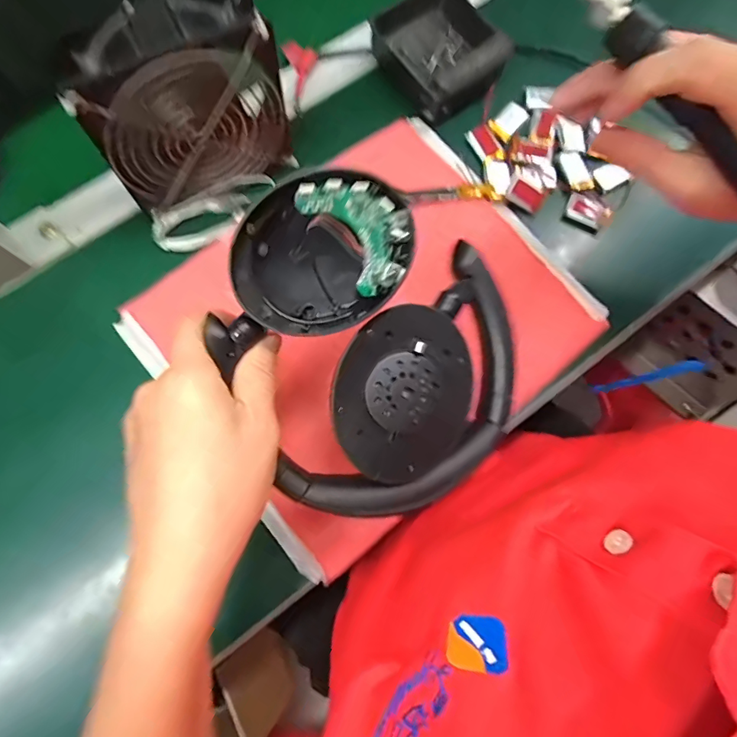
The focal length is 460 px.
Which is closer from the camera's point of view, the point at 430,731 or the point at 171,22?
the point at 430,731

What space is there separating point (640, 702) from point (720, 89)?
24.3 cm

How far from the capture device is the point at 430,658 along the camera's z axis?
0.202 meters

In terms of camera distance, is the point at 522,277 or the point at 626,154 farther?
the point at 522,277

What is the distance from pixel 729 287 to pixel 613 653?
49.1 cm

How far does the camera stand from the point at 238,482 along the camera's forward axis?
0.191 m

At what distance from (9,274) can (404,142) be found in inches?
12.25

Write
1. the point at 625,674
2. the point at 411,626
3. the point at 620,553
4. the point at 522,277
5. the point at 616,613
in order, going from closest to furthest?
the point at 625,674, the point at 616,613, the point at 620,553, the point at 411,626, the point at 522,277

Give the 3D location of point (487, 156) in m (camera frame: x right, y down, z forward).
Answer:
(0.093, -0.167, 0.373)

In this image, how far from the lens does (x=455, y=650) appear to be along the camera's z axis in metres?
0.199

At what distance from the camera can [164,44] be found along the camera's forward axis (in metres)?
0.244

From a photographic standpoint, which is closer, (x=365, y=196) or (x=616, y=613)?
(x=616, y=613)

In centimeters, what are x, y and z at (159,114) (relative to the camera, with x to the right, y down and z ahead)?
(-12.4, -15.0, 26.9)

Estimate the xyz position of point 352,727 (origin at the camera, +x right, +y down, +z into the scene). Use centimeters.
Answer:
(-0.8, 16.5, 21.0)

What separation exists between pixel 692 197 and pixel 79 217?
404 mm

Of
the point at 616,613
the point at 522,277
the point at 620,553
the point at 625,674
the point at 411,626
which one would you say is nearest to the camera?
the point at 625,674

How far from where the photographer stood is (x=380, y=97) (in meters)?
0.408

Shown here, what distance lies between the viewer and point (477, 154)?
14.82 inches

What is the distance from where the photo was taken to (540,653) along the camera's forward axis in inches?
7.27

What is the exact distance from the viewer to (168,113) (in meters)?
0.272

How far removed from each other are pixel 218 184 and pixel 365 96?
0.164 m

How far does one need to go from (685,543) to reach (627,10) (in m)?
0.234

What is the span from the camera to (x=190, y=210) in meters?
0.342
